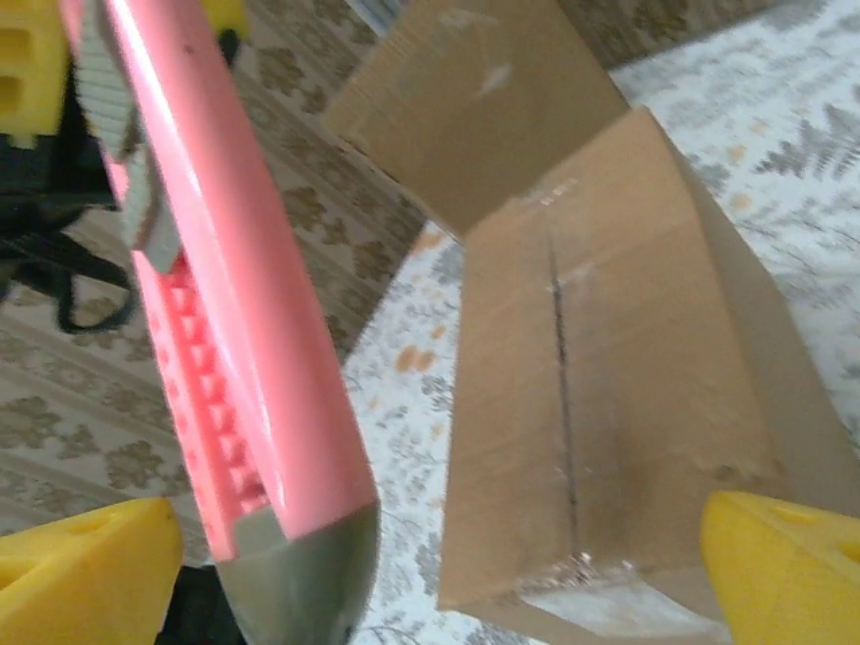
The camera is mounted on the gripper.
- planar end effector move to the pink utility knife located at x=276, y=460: left by 1.8 cm, up by 3.4 cm
